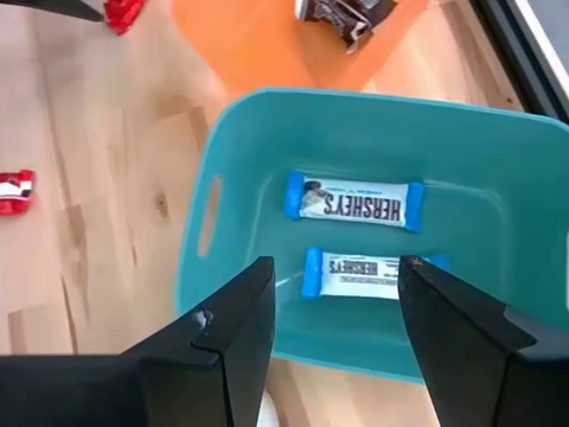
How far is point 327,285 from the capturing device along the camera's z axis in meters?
0.24

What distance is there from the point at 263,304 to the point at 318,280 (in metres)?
0.16

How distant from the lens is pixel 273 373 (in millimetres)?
254

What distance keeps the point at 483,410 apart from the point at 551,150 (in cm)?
18.2

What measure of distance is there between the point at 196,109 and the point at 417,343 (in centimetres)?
26.2

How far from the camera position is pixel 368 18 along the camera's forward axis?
28.6 cm

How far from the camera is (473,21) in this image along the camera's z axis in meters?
0.29

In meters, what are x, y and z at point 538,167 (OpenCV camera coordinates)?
(0.145, -0.026, 0.209)

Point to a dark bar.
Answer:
(343, 13)

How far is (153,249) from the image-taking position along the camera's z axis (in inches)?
11.18

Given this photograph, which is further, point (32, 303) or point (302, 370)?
point (32, 303)

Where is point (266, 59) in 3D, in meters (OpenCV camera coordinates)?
(-0.014, -0.122, 0.307)

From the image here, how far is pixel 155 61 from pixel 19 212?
0.517 ft

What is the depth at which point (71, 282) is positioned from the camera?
0.29 meters

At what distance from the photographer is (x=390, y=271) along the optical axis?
239 mm

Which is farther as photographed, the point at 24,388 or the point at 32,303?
the point at 32,303

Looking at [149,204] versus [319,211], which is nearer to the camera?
[319,211]

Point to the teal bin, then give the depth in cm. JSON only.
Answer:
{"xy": [526, 155], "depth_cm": 20.8}

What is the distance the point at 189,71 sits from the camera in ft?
1.03
